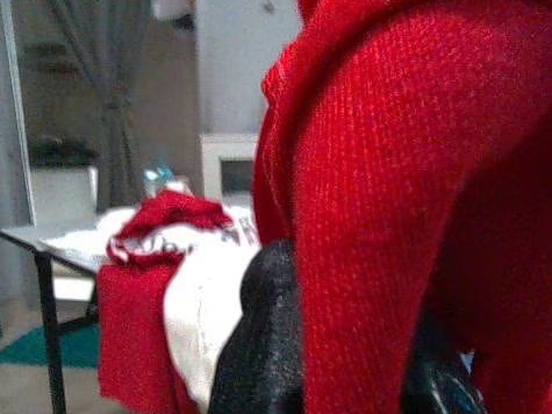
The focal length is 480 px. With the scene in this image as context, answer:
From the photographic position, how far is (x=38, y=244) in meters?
0.857

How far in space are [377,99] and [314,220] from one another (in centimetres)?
1.6

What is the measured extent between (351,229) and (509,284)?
0.040m

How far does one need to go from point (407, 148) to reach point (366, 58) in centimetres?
1.3

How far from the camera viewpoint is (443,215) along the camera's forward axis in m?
0.055

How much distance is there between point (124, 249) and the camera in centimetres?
65.0

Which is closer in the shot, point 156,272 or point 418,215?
point 418,215

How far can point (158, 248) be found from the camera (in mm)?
653

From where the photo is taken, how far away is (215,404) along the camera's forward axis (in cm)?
6.1

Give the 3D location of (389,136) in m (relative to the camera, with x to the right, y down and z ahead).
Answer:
(0.013, -0.008, 0.054)

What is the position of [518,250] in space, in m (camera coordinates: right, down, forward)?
(0.039, 0.007, 0.074)

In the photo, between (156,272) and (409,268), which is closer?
(409,268)

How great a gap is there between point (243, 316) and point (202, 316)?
42.0 centimetres

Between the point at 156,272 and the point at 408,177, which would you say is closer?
the point at 408,177

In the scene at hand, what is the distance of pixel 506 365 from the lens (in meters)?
0.094

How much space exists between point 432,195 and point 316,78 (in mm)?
21

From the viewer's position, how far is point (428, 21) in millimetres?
55

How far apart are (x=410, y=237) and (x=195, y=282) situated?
0.499 metres

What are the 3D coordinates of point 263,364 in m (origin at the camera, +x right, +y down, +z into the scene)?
(-0.002, 0.020, 0.060)

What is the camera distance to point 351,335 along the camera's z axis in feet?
0.178

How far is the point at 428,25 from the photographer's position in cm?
5.5
